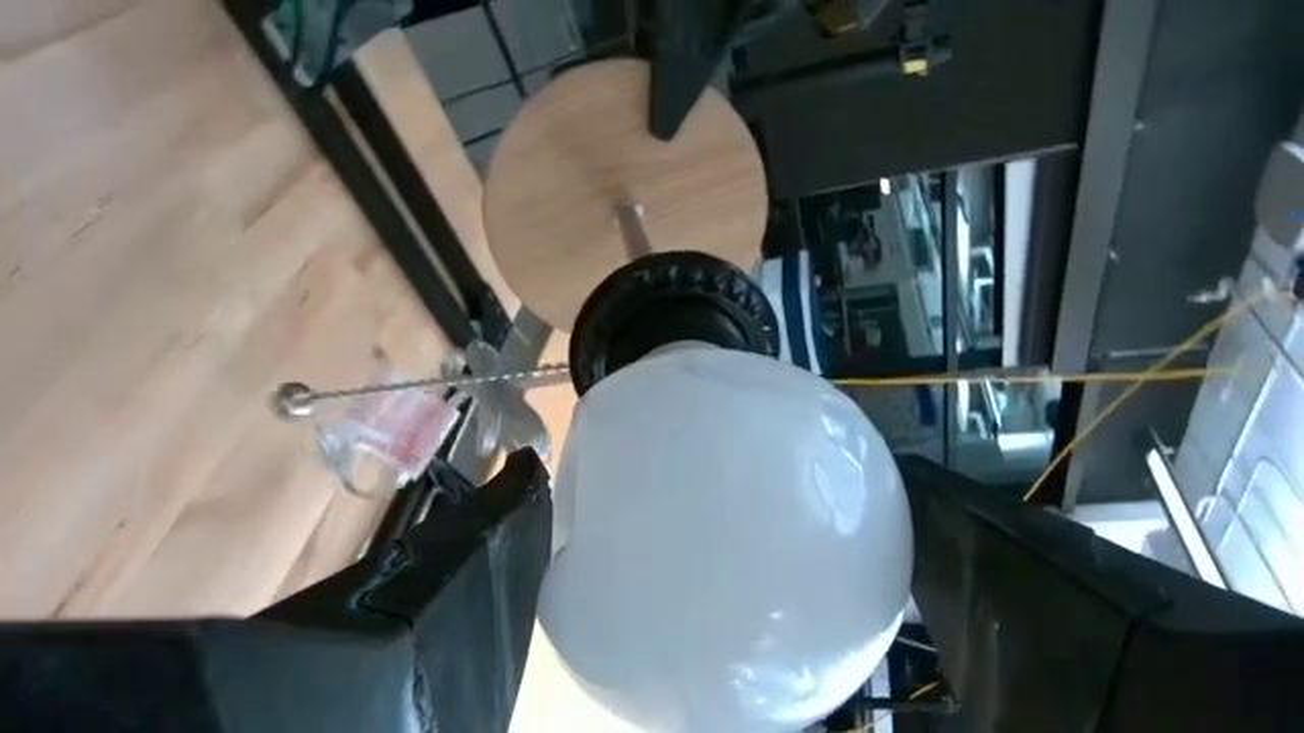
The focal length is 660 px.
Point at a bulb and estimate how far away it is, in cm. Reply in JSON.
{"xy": [722, 601], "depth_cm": 9.2}
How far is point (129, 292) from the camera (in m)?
0.371
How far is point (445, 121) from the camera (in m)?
0.687
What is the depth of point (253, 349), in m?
0.442
